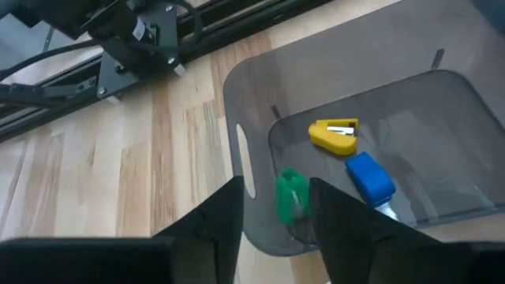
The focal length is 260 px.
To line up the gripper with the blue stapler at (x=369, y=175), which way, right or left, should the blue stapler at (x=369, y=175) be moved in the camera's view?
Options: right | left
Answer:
left
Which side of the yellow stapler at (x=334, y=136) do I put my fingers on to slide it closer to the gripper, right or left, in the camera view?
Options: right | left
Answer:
right
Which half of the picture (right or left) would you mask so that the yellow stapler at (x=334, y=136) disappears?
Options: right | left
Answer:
right
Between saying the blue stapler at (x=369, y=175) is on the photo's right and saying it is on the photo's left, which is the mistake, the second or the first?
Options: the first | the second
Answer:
the second
